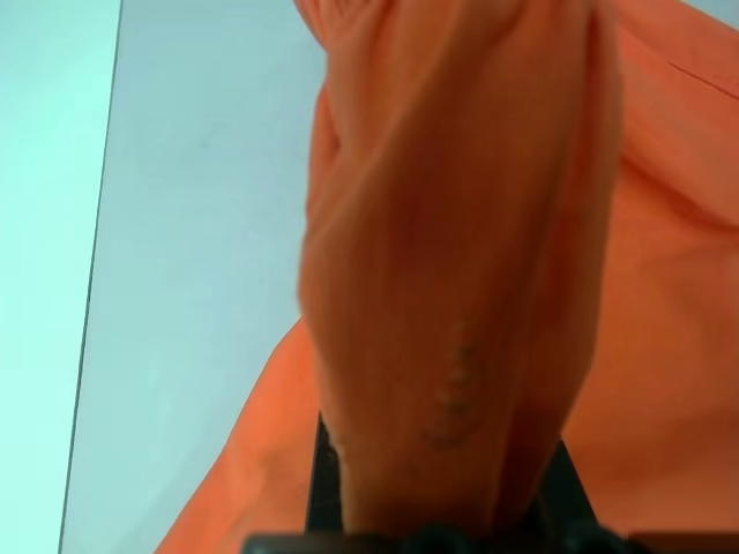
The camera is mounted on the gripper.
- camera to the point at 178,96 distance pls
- 351 mm
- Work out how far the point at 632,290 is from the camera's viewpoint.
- 164 mm
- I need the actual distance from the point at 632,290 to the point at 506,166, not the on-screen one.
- 117 mm
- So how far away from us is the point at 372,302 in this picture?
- 72 mm
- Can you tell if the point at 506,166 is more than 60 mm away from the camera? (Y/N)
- Y
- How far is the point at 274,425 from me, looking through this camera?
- 184 mm
